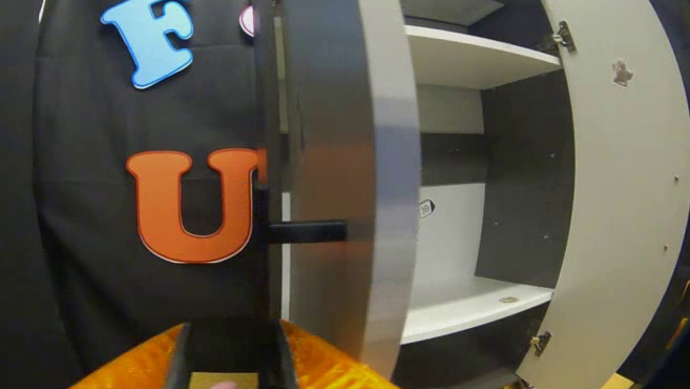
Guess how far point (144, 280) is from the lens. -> about 64.7 centimetres
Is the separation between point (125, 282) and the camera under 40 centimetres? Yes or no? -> no
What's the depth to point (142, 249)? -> about 64.0 centimetres
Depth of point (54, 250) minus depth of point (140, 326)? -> about -9.5 centimetres
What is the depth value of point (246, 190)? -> about 70.1 centimetres
